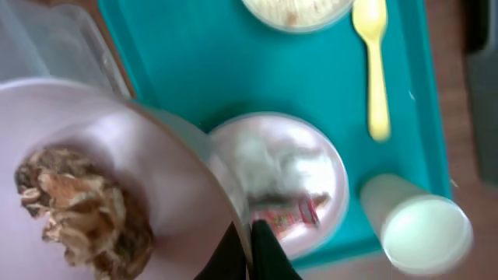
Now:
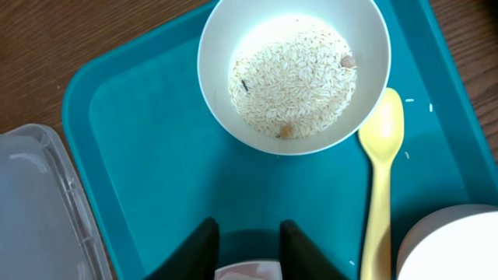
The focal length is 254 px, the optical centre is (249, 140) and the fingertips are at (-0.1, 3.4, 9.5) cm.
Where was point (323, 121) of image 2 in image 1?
[320, 13]
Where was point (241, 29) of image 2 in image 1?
out of view
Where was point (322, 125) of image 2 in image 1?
[320, 15]
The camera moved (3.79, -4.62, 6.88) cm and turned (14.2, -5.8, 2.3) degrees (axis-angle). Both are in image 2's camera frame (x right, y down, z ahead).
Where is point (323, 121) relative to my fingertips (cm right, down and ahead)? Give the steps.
In image 1: (320, 13)
Lens distortion: small
Corrected for the turn = (320, 13) rotated by (-14.2, 5.8, -2.3) degrees = (337, 79)
Shift in y = 79 − 121 = -42 px
Pixels from centre = 79 − 140 = -61 px
Depth = (focal length × move down − pixels from centre × move ahead) ÷ shift = (254 × (-4.62) − (-61) × 6.88) ÷ (-42) = (-1173.48 − (-419.68)) ÷ (-42) = -753.8 ÷ (-42) = 17.9 cm
Right of the camera = (x − centre x) × depth ÷ focal length = (323 − 249) × 17.9 ÷ 254 = 5.2 cm
Down from the camera = (y − centre y) × depth ÷ focal length = (121 − 140) × 17.9 ÷ 254 = -1.3 cm
From the fingertips = (right, down, depth) − fingertips = (5.2, -1.3, 17.9) − (-0.1, 3.4, 9.5) = (5.3, -4.7, 8.4) cm
Would the fingertips close on that exact spot? no
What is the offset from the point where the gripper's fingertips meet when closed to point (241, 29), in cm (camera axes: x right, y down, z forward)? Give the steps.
In image 1: out of view, so can't triangulate
Depth by eye ≈ 18.6 cm
Right of the camera = (x − centre x) × depth ÷ focal length = (241 − 249) × 18.6 ÷ 254 = -0.6 cm
Down from the camera = (y − centre y) × depth ÷ focal length = (29 − 140) × 18.6 ÷ 254 = -8.1 cm
From the fingertips = (right, down, depth) − fingertips = (-0.6, -8.1, 18.6) − (-0.1, 3.4, 9.5) = (-0.5, -11.5, 9.1) cm
Would the fingertips close on that exact spot? no
